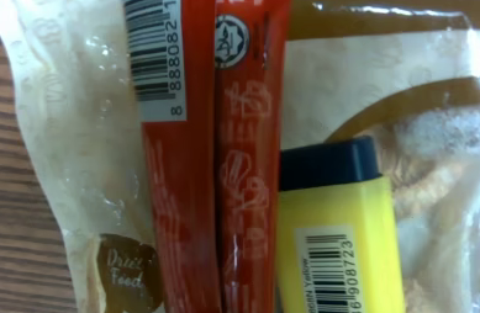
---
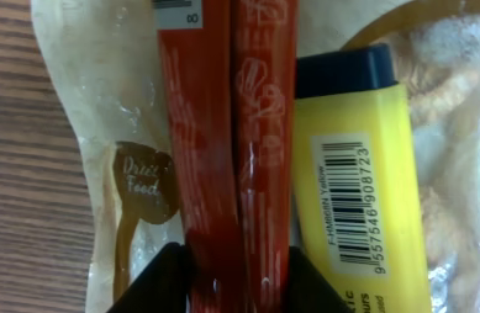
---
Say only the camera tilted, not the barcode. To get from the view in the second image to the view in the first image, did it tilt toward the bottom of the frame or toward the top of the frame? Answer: toward the top of the frame
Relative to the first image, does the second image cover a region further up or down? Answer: down
